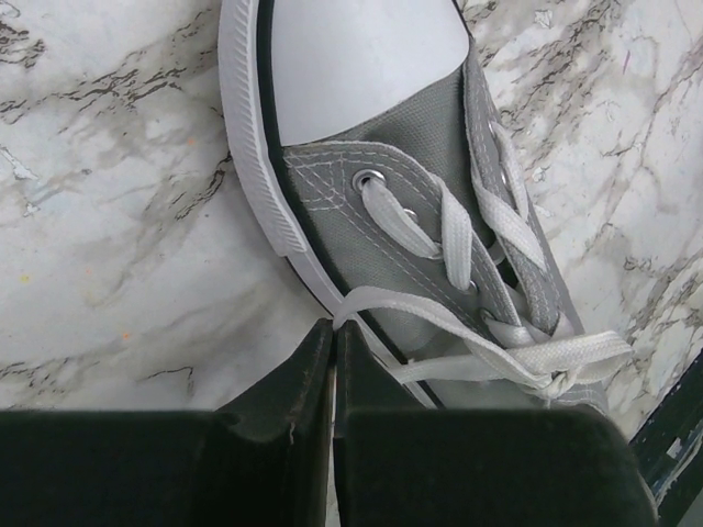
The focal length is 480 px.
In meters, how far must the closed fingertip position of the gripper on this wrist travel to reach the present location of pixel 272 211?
0.04

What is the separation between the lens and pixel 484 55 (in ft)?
0.65

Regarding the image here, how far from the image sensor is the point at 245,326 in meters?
0.17

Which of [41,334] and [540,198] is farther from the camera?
[540,198]

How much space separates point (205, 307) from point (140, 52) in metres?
0.08

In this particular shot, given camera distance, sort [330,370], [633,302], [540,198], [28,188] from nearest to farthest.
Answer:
[330,370] → [28,188] → [540,198] → [633,302]

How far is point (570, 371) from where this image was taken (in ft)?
0.49

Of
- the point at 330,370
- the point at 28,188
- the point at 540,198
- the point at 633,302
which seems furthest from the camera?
the point at 633,302

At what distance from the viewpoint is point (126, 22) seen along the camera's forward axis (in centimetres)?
13.5

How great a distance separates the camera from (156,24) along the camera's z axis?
0.455ft

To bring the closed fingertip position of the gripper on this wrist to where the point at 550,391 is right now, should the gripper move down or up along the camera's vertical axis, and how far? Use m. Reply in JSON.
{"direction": "down", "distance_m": 0.020}

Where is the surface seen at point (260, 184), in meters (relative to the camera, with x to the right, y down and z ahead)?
(-0.026, -0.022, 0.137)

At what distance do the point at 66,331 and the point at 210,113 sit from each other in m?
0.08

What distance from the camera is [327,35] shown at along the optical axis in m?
0.12

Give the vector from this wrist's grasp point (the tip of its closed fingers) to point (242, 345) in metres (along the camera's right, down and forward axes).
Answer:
(-0.034, 0.009, 0.021)

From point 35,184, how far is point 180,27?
61mm

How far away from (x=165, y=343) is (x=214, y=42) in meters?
0.10

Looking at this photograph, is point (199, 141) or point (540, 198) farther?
point (540, 198)

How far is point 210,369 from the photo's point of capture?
16.6cm

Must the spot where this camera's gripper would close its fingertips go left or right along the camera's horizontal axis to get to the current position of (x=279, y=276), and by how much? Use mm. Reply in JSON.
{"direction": "left", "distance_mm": 21}

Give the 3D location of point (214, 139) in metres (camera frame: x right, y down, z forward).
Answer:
(-0.043, -0.039, 0.152)

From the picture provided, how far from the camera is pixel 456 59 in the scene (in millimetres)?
138

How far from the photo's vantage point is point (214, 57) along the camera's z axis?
14.8 centimetres

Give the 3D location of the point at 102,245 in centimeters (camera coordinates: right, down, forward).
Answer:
(-7.4, -0.5, 14.3)

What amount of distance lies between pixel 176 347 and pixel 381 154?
0.304ft
